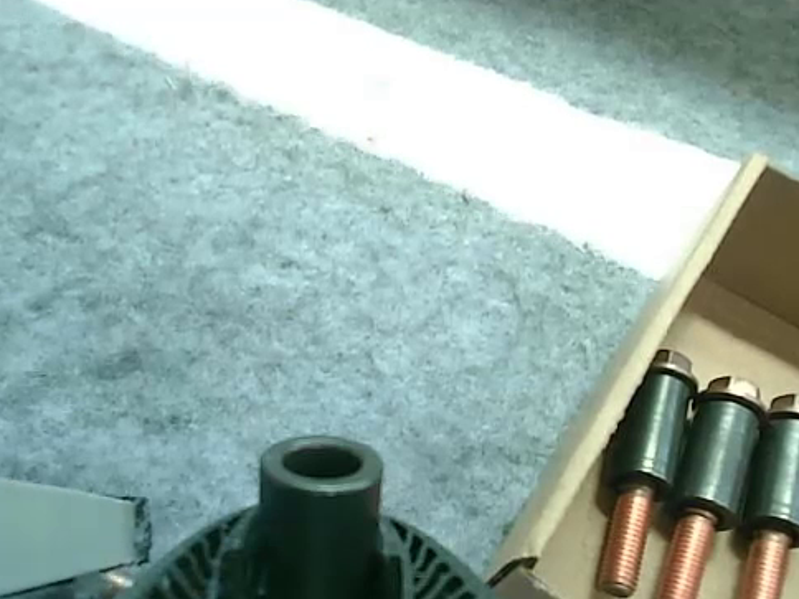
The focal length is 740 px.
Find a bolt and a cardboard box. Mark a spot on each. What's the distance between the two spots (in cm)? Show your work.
Bolt: at (646, 444), depth ~ 20.9 cm
Cardboard box: at (763, 301), depth ~ 25.5 cm
Offset in the image plane ~ 7.4 cm
Depth offset = 25.5 - 20.9 = 4.6 cm
Total distance = sqrt(offset in the image plane**2 + depth offset**2) = sqrt(7.4**2 + 4.6**2) = 8.7 cm
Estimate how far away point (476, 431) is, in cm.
22.3
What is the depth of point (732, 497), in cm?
20.3
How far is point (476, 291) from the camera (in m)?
0.25
